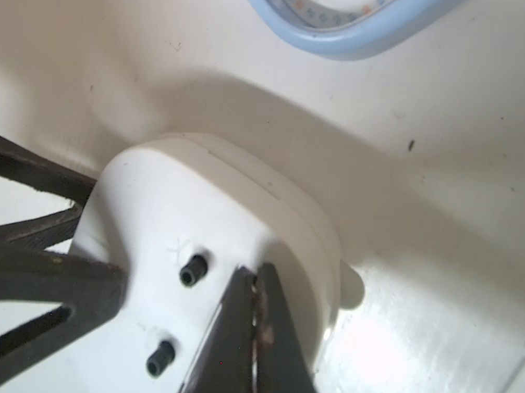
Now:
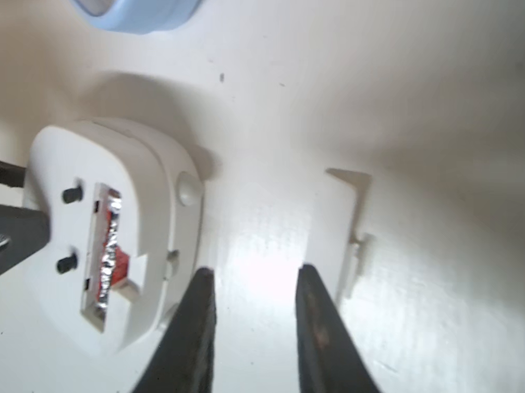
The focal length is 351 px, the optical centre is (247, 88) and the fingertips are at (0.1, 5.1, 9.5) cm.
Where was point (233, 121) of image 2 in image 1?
[416, 207]
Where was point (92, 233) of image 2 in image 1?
[210, 326]
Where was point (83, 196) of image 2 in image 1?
[208, 273]
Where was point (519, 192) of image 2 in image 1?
out of view
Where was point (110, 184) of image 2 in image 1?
[254, 268]
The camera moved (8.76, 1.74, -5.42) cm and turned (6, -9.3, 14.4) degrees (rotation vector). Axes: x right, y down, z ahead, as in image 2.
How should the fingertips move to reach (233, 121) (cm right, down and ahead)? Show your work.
Same point in image 1: (416, 207)
Lens distortion: small
With the camera's turn undone = (416, 207) rotated by (-6, 9.3, -14.4) degrees = (535, 204)
Shift in x = 535 - 233 = 302 px
Pixels from centre = 535 - 247 = 288 px
Depth = (focal length * move right - pixels from centre * move ahead) / shift = (351 * 8.76 - 288 * (-5.42)) / 302 = (3074.76 - (-1560.96)) / 302 = 4635.72 / 302 = 15.4 cm
Right of the camera = (x - centre x) * depth / focal length = (233 - 247) * 15.4 / 351 = -0.6 cm
Down from the camera = (y - centre y) * depth / focal length = (121 - 88) * 15.4 / 351 = 1.4 cm
Offset = (right, down, depth) - fingertips = (-0.6, 1.4, 15.4) - (0.1, 5.1, 9.5) = (-0.7, -3.7, 5.9) cm
Would closing now pinch that exact spot? no
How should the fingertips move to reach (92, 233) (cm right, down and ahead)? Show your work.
Same point in image 1: (210, 326)
Lens distortion: small
With the camera's turn undone = (210, 326) rotated by (-6, 9.3, -14.4) degrees = (337, 381)
Shift in x = 337 - 92 = 245 px
Pixels from centre = 337 - 247 = 90 px
Depth = (focal length * move right - pixels from centre * move ahead) / shift = (351 * 8.76 - 90 * (-5.42)) / 245 = (3074.76 - (-487.8)) / 245 = 3562.56 / 245 = 14.5 cm
Right of the camera ≈ -6.5 cm
Down from the camera ≈ 5.6 cm
Offset = (right, down, depth) - fingertips = (-6.5, 5.6, 14.5) - (0.1, 5.1, 9.5) = (-6.6, 0.5, 5.0) cm
Would closing now pinch that exact spot? no
